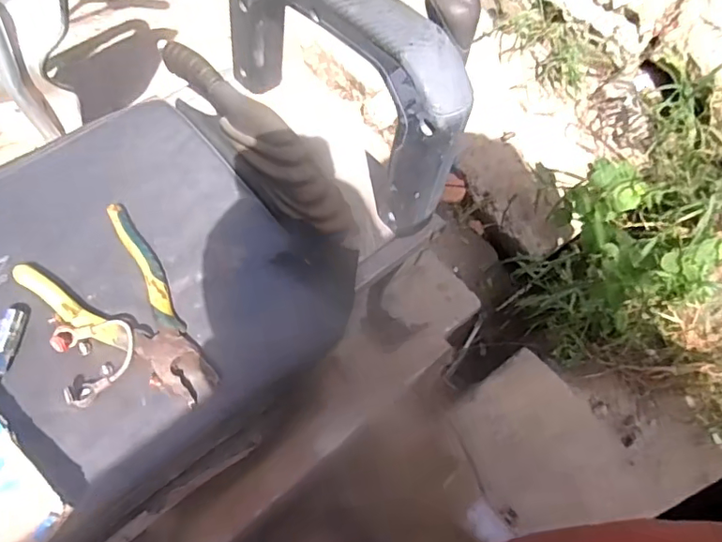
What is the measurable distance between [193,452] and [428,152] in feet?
1.00

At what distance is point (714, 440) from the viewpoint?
111.4 cm

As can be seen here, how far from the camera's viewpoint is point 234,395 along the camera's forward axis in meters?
0.42

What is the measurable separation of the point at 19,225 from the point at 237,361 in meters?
0.24

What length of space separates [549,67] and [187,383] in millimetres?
1540

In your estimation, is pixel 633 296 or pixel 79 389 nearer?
pixel 79 389

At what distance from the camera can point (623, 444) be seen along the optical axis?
112.4cm

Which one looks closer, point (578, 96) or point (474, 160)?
point (474, 160)

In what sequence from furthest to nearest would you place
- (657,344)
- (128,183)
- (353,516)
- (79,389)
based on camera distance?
1. (657,344)
2. (353,516)
3. (128,183)
4. (79,389)

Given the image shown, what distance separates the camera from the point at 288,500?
0.59 m

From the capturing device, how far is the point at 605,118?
1.60m

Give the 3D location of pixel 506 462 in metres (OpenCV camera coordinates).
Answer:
(0.291, 0.387, 1.104)

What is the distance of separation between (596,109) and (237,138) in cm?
135.8

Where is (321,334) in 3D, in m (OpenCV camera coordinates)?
(-0.035, 0.055, 0.464)

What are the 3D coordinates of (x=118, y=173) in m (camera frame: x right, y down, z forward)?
(-0.231, -0.092, 0.507)

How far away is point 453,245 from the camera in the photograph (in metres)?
1.45

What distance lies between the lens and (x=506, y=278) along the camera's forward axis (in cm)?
140.9

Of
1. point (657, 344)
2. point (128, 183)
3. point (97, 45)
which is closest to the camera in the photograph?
point (128, 183)

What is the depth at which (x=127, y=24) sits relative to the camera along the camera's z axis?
1.62 metres

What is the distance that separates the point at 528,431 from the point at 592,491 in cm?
15.8

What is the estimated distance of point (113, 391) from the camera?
405 mm

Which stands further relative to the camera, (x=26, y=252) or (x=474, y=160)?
(x=474, y=160)

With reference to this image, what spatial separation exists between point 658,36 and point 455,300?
3.319 ft
